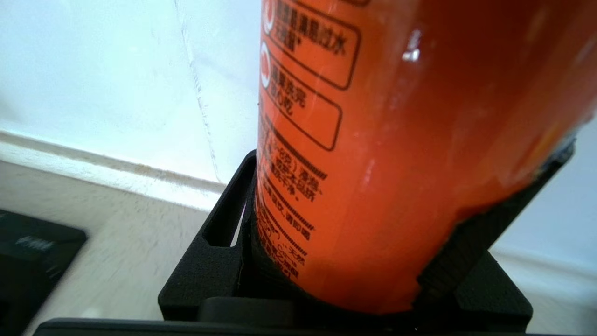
Prompt: Straight-line distance, pixel (20, 202) to pixel (26, 158)? (in centimetres) Digits only.
Response: 5.4

Prompt: Straight-line distance, pixel (35, 113) to pixel (120, 52)? (in centimetres) Digits only.
Response: 16.0

Prompt: Straight-line distance, pixel (201, 77) to pixel (127, 169)? (in centimetres) Digits only.
Response: 18.3

Prompt: From the camera's point of view, is pixel (14, 63) or pixel (20, 202) farther away?
Response: pixel (20, 202)

Prompt: What's the z-distance of pixel (35, 113) from the camera? (in centimetres) Digits only.
Response: 29.7

Prompt: Which is the closer of the two, pixel (201, 77) or pixel (26, 158)?
Response: pixel (201, 77)

Prompt: In this picture, how far from the camera is pixel (120, 52)? (in centimetres) Digits only.
Response: 21.4

